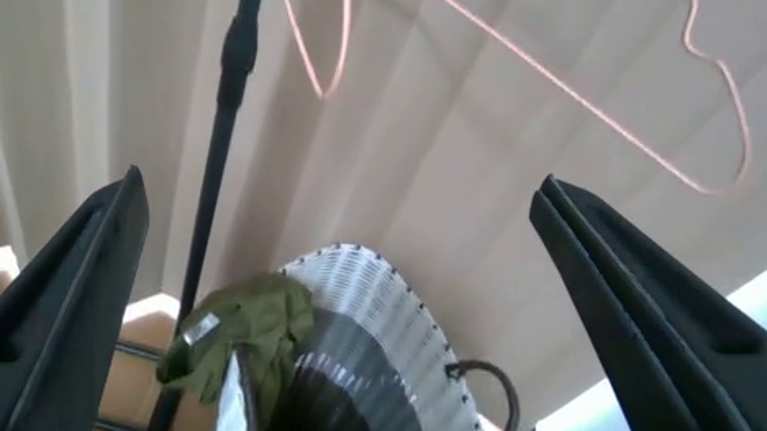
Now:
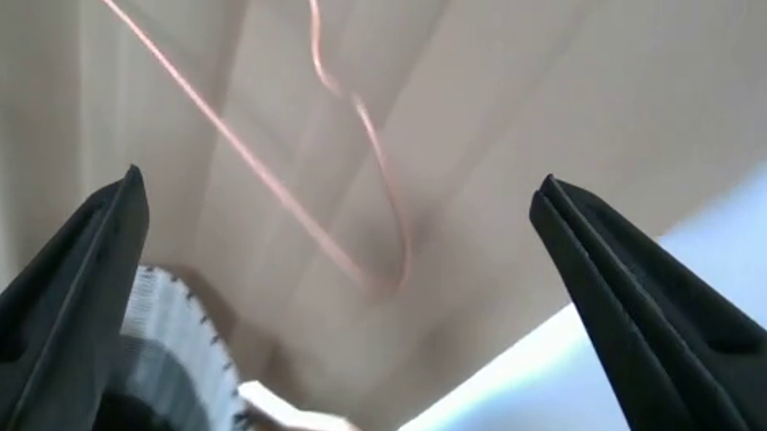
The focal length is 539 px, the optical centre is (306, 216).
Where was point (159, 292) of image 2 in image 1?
[363, 268]
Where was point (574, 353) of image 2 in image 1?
hidden
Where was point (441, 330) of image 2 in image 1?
hidden
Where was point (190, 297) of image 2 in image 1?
[394, 272]
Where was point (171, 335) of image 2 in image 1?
[365, 308]
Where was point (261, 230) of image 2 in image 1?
[449, 213]
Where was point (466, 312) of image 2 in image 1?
hidden
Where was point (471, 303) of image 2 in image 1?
hidden
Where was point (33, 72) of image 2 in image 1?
[304, 73]
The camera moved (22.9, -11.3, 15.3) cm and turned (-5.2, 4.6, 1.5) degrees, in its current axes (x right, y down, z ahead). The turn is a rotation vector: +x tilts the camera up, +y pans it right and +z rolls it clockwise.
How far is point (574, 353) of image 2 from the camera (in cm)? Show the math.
Same point in image 1: hidden, so can't triangulate
Depth ≈ 73.4 cm
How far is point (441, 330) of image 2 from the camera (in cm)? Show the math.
Same point in image 1: hidden, so can't triangulate
Depth ≈ 83.0 cm
